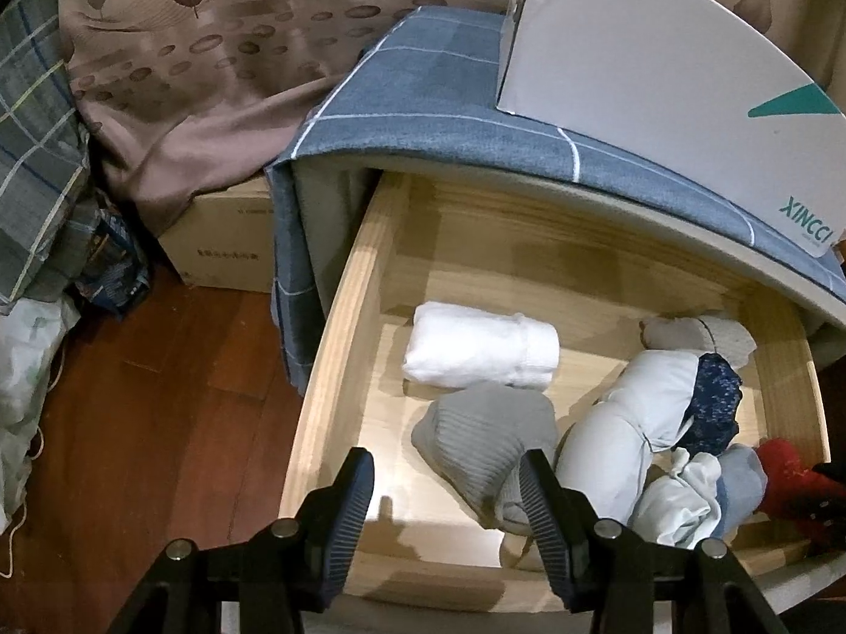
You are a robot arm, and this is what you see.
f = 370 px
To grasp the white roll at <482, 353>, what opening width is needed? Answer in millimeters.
About 43mm.

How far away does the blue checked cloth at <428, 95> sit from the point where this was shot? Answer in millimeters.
Maybe 170mm.

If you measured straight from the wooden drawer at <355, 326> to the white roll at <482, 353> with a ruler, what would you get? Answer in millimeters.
About 75mm.

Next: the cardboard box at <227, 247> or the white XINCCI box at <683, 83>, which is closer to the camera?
The white XINCCI box is in front.

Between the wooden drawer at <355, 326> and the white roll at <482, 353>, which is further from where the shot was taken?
The white roll, it's more distant.

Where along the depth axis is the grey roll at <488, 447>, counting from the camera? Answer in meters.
Estimated at 0.192m.

